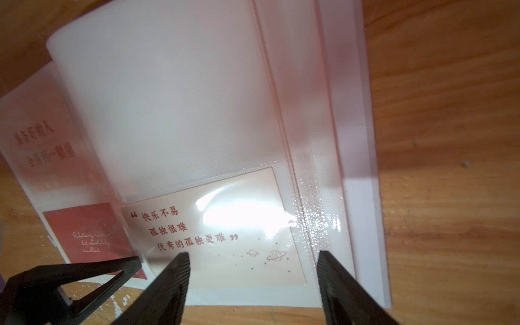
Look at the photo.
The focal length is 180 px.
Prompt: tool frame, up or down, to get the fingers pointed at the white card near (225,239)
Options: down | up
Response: down

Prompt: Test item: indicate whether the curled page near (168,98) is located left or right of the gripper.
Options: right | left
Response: left

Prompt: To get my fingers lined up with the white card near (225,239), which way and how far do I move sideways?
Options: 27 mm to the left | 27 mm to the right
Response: 27 mm to the left

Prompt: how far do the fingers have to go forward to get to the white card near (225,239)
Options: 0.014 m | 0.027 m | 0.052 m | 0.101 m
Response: 0.052 m

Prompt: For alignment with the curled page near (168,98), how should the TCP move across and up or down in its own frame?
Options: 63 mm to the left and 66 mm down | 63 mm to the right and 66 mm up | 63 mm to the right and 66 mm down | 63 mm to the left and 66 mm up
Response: 63 mm to the left and 66 mm up

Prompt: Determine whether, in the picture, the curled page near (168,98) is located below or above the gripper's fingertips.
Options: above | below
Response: above

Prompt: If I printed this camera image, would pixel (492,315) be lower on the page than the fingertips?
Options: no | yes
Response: yes

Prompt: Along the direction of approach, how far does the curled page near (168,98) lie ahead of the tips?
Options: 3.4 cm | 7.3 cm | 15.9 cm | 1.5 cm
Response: 7.3 cm

